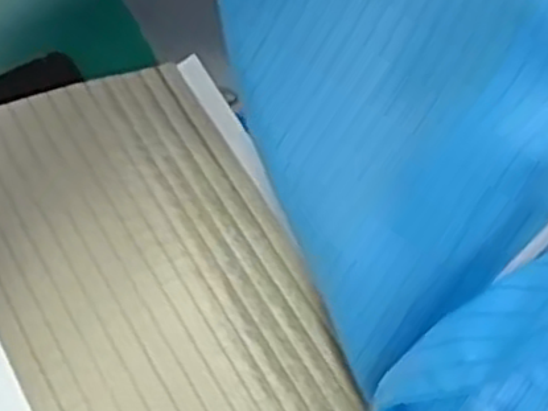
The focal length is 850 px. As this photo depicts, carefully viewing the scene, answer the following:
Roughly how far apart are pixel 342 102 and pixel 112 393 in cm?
11.8

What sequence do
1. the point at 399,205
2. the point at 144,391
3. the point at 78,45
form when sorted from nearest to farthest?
1. the point at 399,205
2. the point at 144,391
3. the point at 78,45

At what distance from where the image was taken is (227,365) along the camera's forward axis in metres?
0.29

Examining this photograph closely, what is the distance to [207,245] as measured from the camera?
1.044 feet

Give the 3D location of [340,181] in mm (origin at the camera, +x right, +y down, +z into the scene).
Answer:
(19, -6, 245)

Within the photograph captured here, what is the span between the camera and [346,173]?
0.24m

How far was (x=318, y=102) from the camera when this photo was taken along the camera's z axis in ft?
0.81

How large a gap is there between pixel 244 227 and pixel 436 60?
0.424ft

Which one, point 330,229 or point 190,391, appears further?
point 190,391

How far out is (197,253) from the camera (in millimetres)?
315

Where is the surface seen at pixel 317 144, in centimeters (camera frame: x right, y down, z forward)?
(1.3, -1.7, 24.9)

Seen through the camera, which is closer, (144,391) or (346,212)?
(346,212)

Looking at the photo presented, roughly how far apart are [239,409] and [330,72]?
114 mm

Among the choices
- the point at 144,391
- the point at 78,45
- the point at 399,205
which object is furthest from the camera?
the point at 78,45

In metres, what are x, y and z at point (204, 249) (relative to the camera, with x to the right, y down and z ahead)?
(-0.026, 0.017, 0.317)

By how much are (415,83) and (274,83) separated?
0.154 ft

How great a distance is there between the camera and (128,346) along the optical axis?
11.17 inches

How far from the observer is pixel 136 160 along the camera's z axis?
34.2 centimetres

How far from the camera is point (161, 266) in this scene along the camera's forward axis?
12.18 inches

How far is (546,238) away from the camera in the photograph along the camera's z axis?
0.583 feet

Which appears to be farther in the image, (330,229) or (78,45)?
(78,45)

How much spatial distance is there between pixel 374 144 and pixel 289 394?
98mm

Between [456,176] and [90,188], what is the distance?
0.531ft
